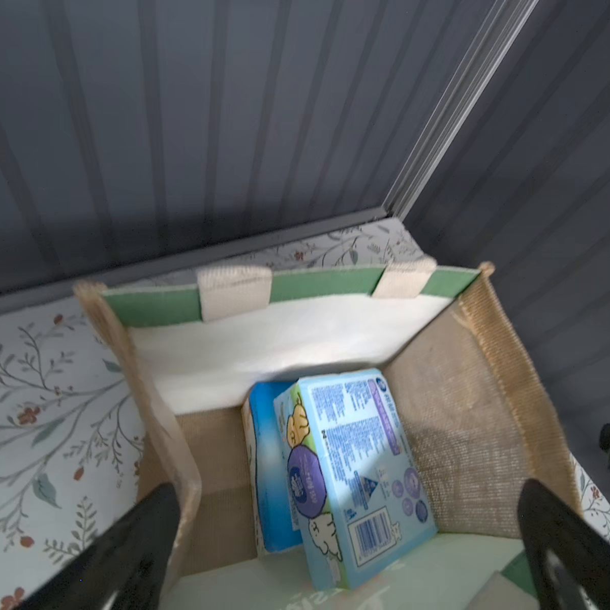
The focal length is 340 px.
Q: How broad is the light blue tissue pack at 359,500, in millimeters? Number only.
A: 106
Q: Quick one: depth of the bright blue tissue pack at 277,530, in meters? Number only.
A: 0.274
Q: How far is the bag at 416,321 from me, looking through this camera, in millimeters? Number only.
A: 287
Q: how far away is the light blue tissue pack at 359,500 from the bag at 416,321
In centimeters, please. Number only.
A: 13.6
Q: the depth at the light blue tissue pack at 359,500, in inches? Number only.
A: 9.9
